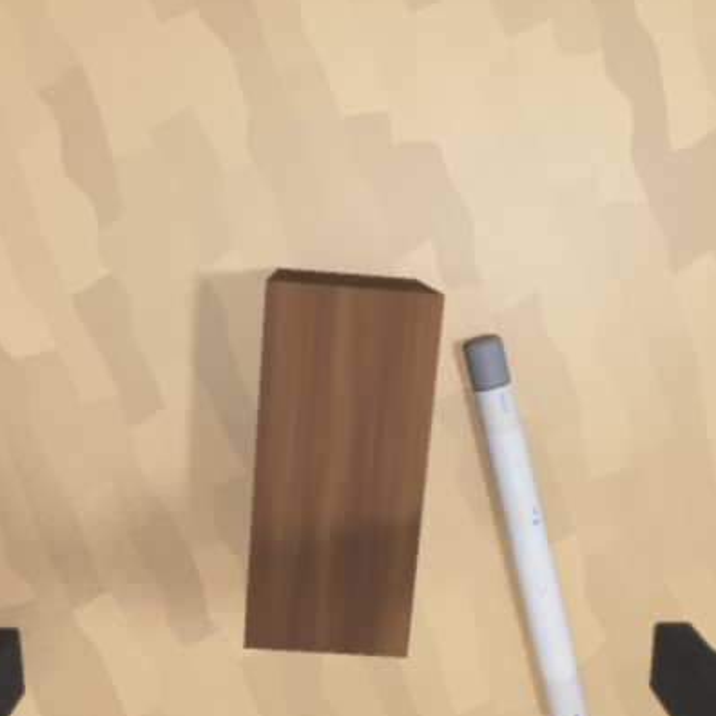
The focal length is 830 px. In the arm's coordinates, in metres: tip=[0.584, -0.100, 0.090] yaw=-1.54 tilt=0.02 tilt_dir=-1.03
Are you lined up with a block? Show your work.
Block: pixel (341, 461)
Spot straight below the gripper: (331, 507)
Error right in the image ≈ 0.002 m
Error up in the image ≈ 0.010 m
Image right, in the arm's axes = (cos(yaw), sin(yaw)) = (cos(-1.54), sin(-1.54)) = (0.031, -1.000)
Image up, in the arm's axes = (-sin(yaw), cos(yaw)) = (1.000, 0.031)
Move = error right × image right + error up × image up = 0.002 × (0.031, -1.000) + 0.010 × (1.000, 0.031) = (0.010, -0.002) m
Goal = tip + move = (0.584, -0.100) + (0.010, -0.002) = (0.594, -0.102) m
Length of the move = √(0.010² + (-0.002)²) = 0.010 m
Lined up (within 0.02 m)? 0.010 < 0.02, so yes
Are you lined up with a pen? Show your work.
Pen: pixel (526, 535)
Spot straight below the gripper: (331, 507)
Error right in the image ≈ 0.055 m
Error up in the image ≈ -0.025 m
Image right, in the arm's axes = (cos(yaw), sin(yaw)) = (cos(-1.54), sin(-1.54)) = (0.031, -1.000)
Image up, in the arm's axes = (-sin(yaw), cos(yaw)) = (1.000, 0.031)
Move = error right × image right + error up × image up = 0.055 × (0.031, -1.000) + (-0.025) × (1.000, 0.031) = (-0.023, -0.056) m
Goal = tip + move = (0.584, -0.100) + (-0.023, -0.056) = (0.561, -0.156) m
Length of the move = √((-0.023)² + (-0.056)²) = 0.061 m
Lined up (within 0.02 m)? 0.061 ≥ 0.02, so no
